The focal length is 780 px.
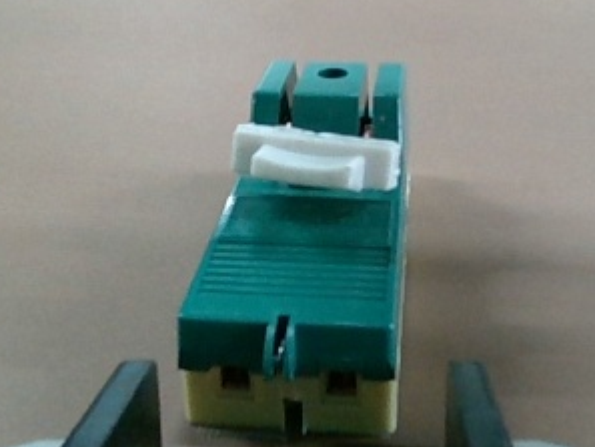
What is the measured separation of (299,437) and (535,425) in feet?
0.16

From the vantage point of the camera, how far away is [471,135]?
0.966 ft

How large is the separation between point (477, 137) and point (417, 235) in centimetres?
7.6

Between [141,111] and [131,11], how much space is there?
16.3 cm

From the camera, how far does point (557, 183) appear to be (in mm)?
257

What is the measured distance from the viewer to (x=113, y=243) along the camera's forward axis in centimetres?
23.7

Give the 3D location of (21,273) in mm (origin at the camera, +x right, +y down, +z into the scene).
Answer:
(-77, 13, 226)

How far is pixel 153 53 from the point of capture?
394 millimetres

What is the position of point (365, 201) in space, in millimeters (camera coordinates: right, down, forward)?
(17, -6, 191)

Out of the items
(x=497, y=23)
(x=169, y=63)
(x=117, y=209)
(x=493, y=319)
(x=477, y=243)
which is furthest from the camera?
(x=497, y=23)

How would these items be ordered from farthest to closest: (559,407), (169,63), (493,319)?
1. (169,63)
2. (493,319)
3. (559,407)

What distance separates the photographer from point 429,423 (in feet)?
0.55

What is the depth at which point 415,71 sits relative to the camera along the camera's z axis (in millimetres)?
358

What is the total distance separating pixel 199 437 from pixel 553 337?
0.09m

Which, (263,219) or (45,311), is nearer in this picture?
(263,219)

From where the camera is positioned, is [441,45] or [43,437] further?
[441,45]

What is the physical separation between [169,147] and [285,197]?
11.4cm

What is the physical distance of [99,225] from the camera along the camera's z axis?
0.811 ft

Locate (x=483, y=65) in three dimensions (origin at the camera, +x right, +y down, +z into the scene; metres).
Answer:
(0.090, -0.076, 0.363)

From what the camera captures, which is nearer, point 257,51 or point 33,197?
point 33,197

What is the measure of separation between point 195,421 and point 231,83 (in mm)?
211

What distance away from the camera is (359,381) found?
158 millimetres

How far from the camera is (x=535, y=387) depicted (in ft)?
0.57
